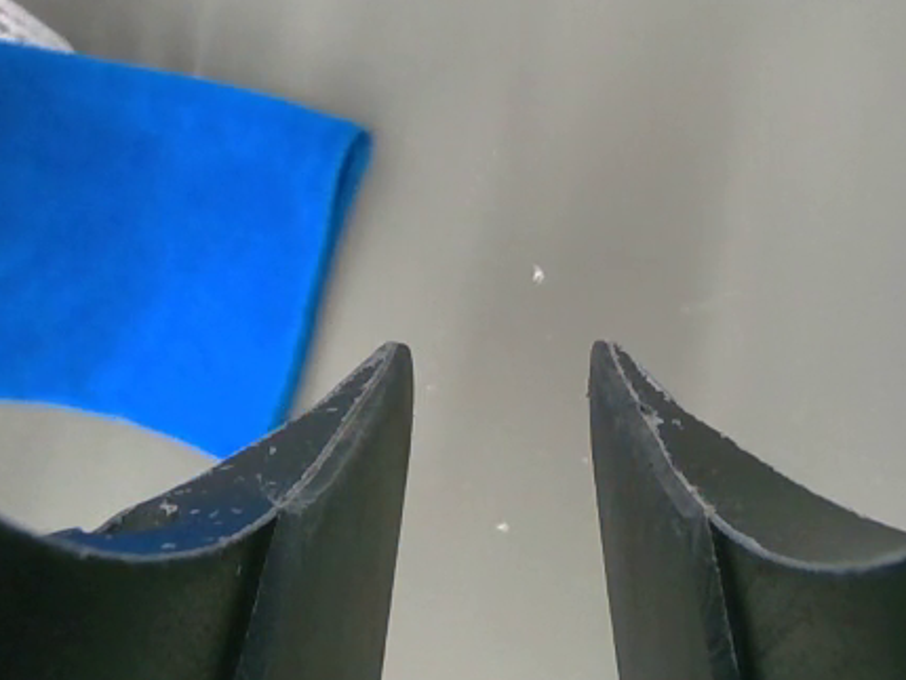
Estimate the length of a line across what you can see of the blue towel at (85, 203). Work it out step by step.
Real size ~ 17.5 cm
Endpoints: (49, 400), (111, 65)
Size in the image = sqrt((111 - 49)**2 + (400 - 65)**2) = 341 px
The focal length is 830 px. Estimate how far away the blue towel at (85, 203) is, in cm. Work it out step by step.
Distance = focal length * real size / size in the image = 830 * 17.5 / 341 = 42.6 cm
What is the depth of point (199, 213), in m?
0.40
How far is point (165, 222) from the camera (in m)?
0.41
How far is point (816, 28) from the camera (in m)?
0.34
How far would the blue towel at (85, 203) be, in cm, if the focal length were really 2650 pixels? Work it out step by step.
Distance = focal length * real size / size in the image = 2650 * 17.5 / 341 = 136.0 cm
